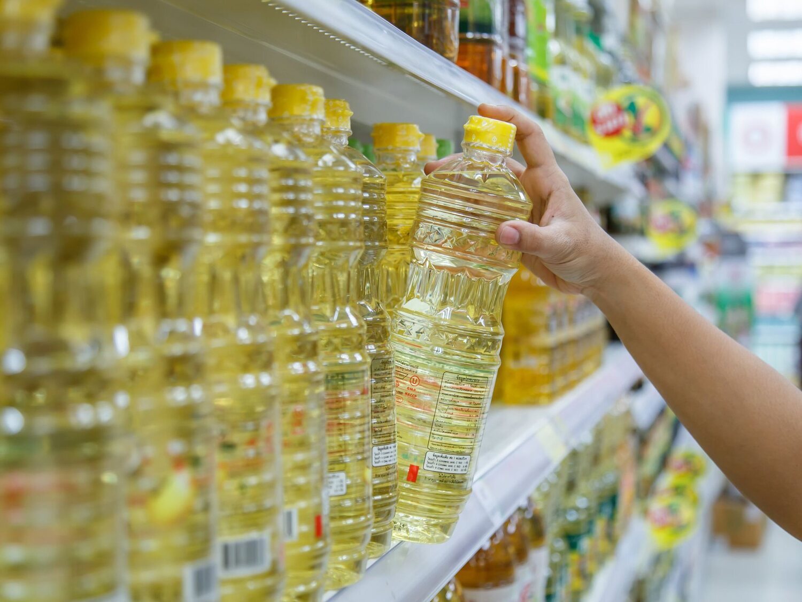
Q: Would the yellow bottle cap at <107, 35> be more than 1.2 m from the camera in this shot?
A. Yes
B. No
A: B
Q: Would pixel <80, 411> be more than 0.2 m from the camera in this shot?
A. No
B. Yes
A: B
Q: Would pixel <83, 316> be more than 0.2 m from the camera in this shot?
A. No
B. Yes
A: B
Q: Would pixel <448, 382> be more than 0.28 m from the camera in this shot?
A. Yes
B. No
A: A
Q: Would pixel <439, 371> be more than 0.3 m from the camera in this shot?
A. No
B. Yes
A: B
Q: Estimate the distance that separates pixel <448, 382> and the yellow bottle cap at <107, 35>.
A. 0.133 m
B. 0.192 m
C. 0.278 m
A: C
